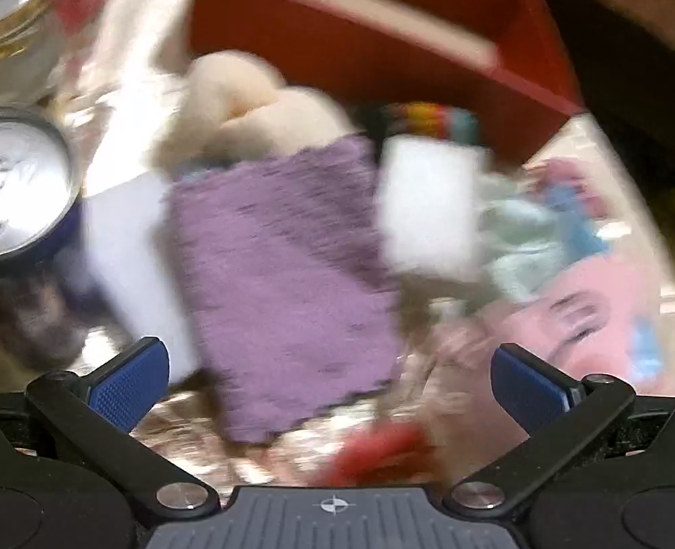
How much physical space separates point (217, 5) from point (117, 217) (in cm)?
15.7

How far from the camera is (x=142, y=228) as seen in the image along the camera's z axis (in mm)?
224

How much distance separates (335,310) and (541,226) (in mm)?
131

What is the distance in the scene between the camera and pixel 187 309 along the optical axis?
216 mm

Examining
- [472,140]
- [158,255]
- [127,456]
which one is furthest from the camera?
[472,140]

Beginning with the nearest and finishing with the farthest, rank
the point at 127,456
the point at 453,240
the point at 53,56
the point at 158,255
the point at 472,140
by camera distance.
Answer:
1. the point at 127,456
2. the point at 53,56
3. the point at 158,255
4. the point at 453,240
5. the point at 472,140

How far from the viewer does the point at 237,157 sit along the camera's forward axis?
25.3 centimetres

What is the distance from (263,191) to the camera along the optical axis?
222 mm

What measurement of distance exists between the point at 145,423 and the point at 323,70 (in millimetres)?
249

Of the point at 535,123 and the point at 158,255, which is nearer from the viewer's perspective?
the point at 158,255

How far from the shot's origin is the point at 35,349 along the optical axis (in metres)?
0.175

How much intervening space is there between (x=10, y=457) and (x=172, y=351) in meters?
0.148

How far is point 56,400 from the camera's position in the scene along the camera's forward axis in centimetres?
8.1

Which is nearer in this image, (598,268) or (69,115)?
(598,268)

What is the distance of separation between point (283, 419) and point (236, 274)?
0.222 ft

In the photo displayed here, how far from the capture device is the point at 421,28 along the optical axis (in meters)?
0.427

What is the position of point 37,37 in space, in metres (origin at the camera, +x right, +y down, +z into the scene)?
(-0.117, -0.089, 0.154)

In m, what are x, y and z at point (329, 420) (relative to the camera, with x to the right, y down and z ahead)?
(-0.004, 0.070, 0.235)

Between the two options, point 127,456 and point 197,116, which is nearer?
point 127,456

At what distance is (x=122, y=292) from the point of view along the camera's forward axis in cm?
21.0

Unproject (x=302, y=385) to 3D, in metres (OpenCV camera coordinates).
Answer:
(-0.016, 0.050, 0.224)

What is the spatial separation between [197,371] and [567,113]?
0.310 meters

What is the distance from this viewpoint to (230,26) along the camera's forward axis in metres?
0.294
